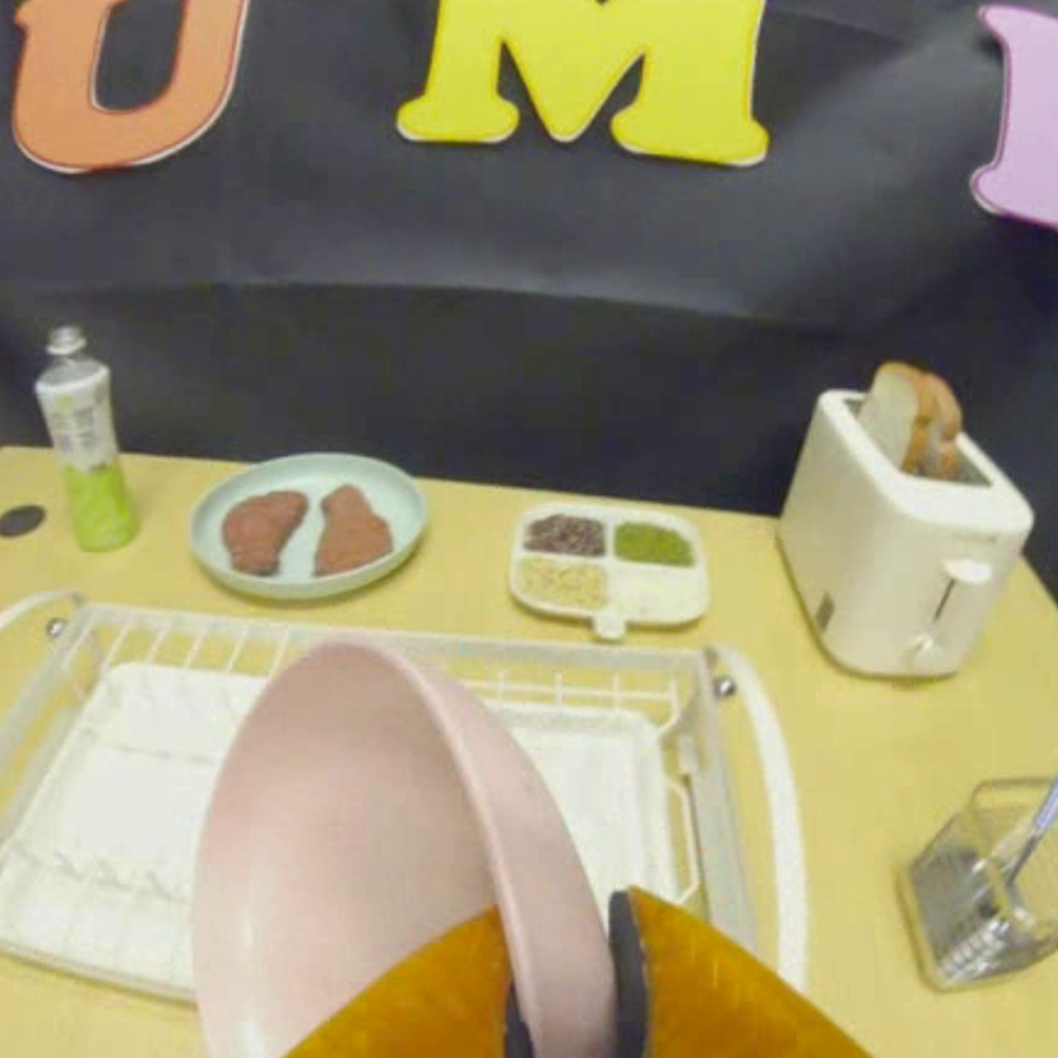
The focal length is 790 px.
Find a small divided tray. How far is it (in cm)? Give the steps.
Pixel: (607, 568)
Edge pixels: (510, 562), (707, 581)
Apparent size = √((707 − 510)² + (581 − 562)²) = 198 px
True size ≈ 16.7 cm
Depth = focal length × true size ÷ apparent size = 790 × 16.7 ÷ 198 = 66.6 cm
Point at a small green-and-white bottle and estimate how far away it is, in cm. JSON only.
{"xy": [81, 441], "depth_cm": 52.6}
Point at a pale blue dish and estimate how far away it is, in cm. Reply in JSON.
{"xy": [309, 529], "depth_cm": 68.0}
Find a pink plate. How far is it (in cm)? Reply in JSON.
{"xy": [367, 841], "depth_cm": 22.7}
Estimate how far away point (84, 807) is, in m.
0.388
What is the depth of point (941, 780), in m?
0.494
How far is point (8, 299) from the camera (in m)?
0.650
